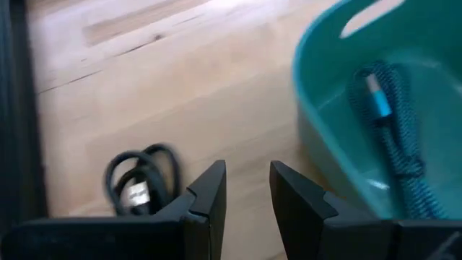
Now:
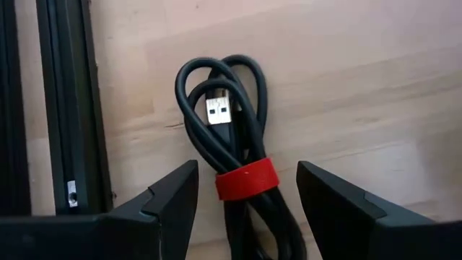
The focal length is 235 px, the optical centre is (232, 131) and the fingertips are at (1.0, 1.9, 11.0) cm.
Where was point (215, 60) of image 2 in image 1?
[138, 152]
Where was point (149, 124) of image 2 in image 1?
[87, 211]
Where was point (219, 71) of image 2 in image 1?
[142, 161]
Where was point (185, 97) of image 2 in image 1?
[112, 186]
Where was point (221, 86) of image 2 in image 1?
[142, 173]
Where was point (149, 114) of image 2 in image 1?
[87, 202]
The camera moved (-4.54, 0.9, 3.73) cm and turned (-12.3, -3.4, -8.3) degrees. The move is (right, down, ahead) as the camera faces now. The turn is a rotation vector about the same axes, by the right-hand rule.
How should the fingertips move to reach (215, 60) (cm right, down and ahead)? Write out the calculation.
Same point in image 1: (138, 152)
Lens distortion: small
With the camera's turn undone = (138, 152) rotated by (12.3, 3.4, 8.3) degrees = (155, 89)
Disparity in x = 155 − 215 = -60 px
Pixels from centre = 155 − 232 = -77 px
Depth = (focal length × move right − pixels from centre × move ahead) ÷ disparity = (235 × (-4.54) − (-77) × 3.73) ÷ (-60) = (-1066.9 − (-287.21)) ÷ (-60) = -779.69 ÷ (-60) = 13.0 cm
Right of the camera = (x − centre x) × depth ÷ focal length = (215 − 232) × 13.0 ÷ 235 = -0.9 cm
Down from the camera = (y − centre y) × depth ÷ focal length = (60 − 131) × 13.0 ÷ 235 = -3.9 cm
From the fingertips = (right, down, depth) − fingertips = (-0.9, -3.9, 13.0) − (1.0, 1.9, 11.0) = (-1.9, -5.8, 2.0) cm
Between the fingers? no
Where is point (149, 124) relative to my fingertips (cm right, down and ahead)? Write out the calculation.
Same point in image 1: (87, 211)
Lens distortion: small
With the camera's turn undone = (87, 211) rotated by (12.3, 3.4, 8.3) degrees = (105, 137)
Disparity in x = 105 − 149 = -44 px
Pixels from centre = 105 − 232 = -127 px
Depth = (focal length × move right − pixels from centre × move ahead) ÷ disparity = (235 × (-4.54) − (-127) × 3.73) ÷ (-44) = (-1066.9 − (-473.71)) ÷ (-44) = -593.19 ÷ (-44) = 13.5 cm
Right of the camera = (x − centre x) × depth ÷ focal length = (149 − 232) × 13.5 ÷ 235 = -4.8 cm
Down from the camera = (y − centre y) × depth ÷ focal length = (124 − 131) × 13.5 ÷ 235 = -0.4 cm
From the fingertips = (right, down, depth) − fingertips = (-4.8, -0.4, 13.5) − (1.0, 1.9, 11.0) = (-5.8, -2.3, 2.5) cm
Between the fingers? no
